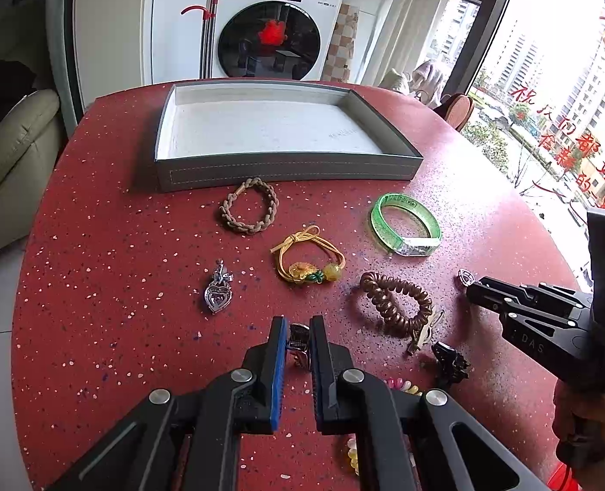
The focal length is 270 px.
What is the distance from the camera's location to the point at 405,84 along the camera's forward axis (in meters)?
0.83

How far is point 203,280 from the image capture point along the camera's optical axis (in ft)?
0.58

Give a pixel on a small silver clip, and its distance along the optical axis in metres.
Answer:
(298, 343), 0.124 metres

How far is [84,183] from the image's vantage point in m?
0.21

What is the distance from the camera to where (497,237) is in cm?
29.3

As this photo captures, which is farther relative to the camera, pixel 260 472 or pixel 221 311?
pixel 221 311

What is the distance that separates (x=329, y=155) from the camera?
24.5 cm

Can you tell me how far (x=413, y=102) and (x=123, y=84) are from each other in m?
0.95

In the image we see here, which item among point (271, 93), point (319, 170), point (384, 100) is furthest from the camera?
point (384, 100)

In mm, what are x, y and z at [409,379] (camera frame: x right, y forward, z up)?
(76, 161, -94)

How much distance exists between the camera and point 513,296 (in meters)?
0.17

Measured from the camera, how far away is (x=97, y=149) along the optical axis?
247 mm

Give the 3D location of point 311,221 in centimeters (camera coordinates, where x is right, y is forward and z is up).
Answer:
(0.8, 23.2, 2.1)

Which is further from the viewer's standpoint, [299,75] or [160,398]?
[299,75]

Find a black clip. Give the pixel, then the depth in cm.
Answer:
(450, 359), 16.0 cm

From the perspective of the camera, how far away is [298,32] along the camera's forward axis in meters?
0.98

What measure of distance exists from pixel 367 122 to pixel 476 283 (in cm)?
29.1

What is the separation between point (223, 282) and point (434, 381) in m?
0.17

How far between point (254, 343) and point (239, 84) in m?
0.36

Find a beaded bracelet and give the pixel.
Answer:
[401, 385]
